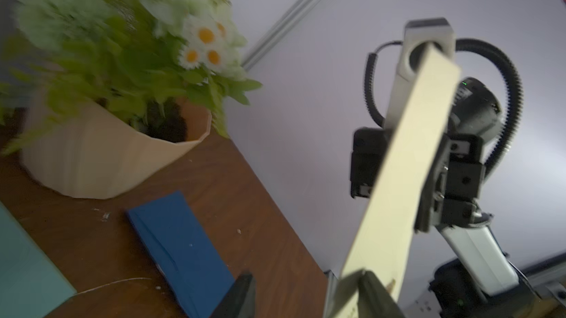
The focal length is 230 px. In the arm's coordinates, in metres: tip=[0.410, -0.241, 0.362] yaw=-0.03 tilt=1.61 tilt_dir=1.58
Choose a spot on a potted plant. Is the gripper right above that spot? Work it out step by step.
Potted plant: pixel (110, 156)
Spot straight below the gripper: (304, 273)
Gap right in the image ≈ -0.128 m
Gap up in the image ≈ 0.186 m
Image right, in the arm's axes = (cos(yaw), sin(yaw)) = (cos(-0.03), sin(-0.03)) = (1.000, -0.030)
Image up, in the arm's axes = (-sin(yaw), cos(yaw)) = (0.030, 1.000)
Move = gap right × image right + gap up × image up = -0.128 × (1.000, -0.030) + 0.186 × (0.030, 1.000) = (-0.122, 0.190) m
New position = tip + move = (0.410, -0.241) + (-0.122, 0.190) = (0.288, -0.051) m
Distance to move = √((-0.122)² + 0.190²) = 0.226 m
Lined up (within 0.02 m)? 0.226 ≥ 0.02, so no
